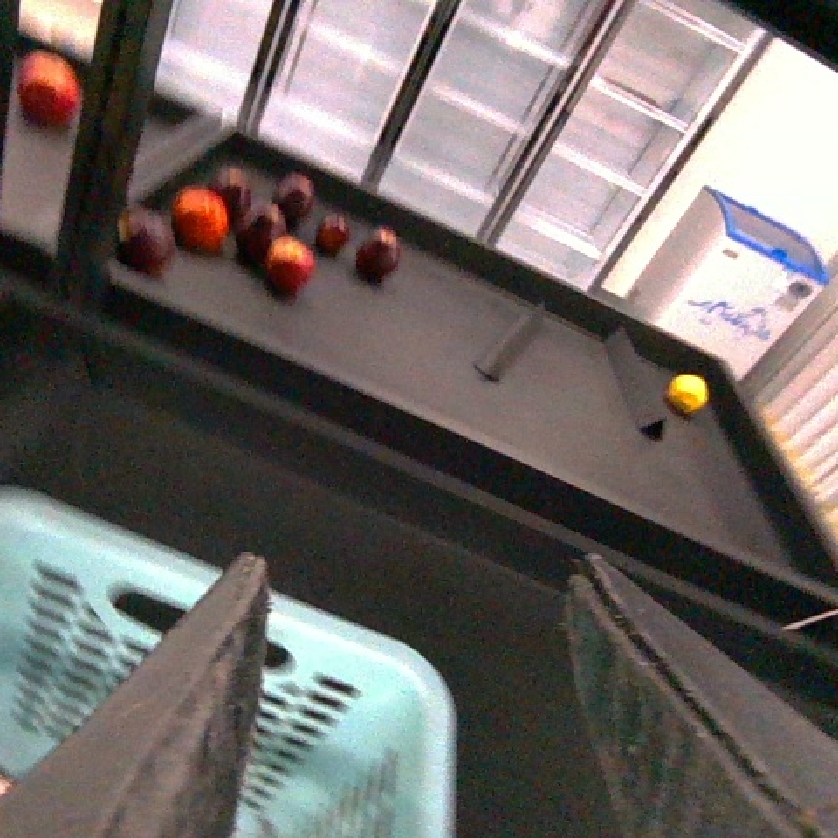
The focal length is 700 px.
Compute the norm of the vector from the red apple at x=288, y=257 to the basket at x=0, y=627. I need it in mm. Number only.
869

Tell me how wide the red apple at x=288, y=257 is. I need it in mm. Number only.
84

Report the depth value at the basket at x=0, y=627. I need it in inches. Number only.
15.8

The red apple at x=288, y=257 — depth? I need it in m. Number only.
1.167

